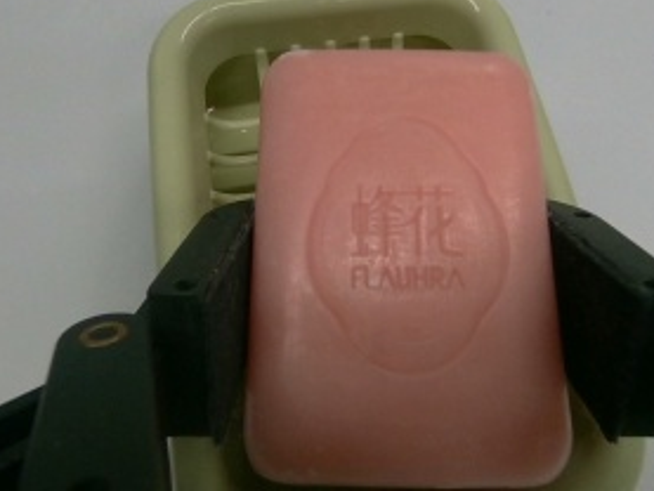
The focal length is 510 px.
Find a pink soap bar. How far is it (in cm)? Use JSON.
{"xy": [407, 378], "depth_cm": 7.7}
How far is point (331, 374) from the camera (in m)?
0.077
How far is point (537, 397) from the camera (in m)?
0.077
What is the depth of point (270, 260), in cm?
8.2
